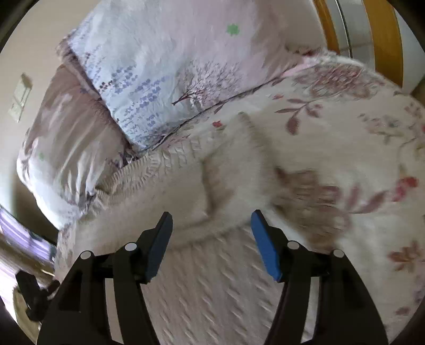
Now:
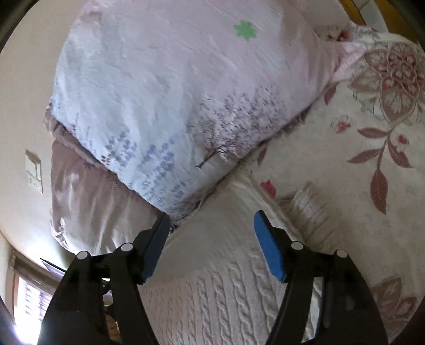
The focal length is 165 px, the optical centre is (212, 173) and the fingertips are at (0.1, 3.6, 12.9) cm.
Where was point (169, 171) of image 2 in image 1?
[151, 102]
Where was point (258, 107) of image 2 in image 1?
[224, 74]
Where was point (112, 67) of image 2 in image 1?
[145, 22]
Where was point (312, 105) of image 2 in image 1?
[261, 85]
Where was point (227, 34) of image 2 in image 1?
[222, 28]
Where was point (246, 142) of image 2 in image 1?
[209, 95]
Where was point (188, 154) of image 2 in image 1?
[169, 92]
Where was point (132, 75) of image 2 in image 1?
[155, 32]
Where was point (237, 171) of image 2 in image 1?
[198, 118]
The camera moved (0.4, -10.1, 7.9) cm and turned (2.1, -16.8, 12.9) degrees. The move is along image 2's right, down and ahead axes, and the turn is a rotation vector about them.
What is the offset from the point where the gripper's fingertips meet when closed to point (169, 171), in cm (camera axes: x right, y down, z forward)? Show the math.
Match in image 1: (151, 102)
Lens distortion: too large to triangulate
Estimated depth ≈ 22.2 cm
Right of the camera = (x - centre x) × depth / focal length = (169 - 212) × 22.2 / 165 = -5.8 cm
Down from the camera = (y - centre y) × depth / focal length = (171 - 173) × 22.2 / 165 = -0.3 cm
Offset = (right, down, depth) - fingertips = (-5.8, -0.3, 22.2) - (0.1, 3.6, 12.9) = (-5.9, -3.9, 9.3) cm
Would the fingertips close on that exact spot? no
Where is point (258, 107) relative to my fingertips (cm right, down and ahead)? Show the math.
Match in image 1: (224, 74)
Lens distortion: too large to triangulate
Estimated depth ≈ 16.6 cm
Right of the camera ≈ 5.1 cm
Down from the camera ≈ -7.3 cm
Offset = (right, down, depth) - fingertips = (5.1, -7.3, 16.6) - (0.1, 3.6, 12.9) = (5.0, -10.9, 3.7) cm
Would the fingertips close on that exact spot? no
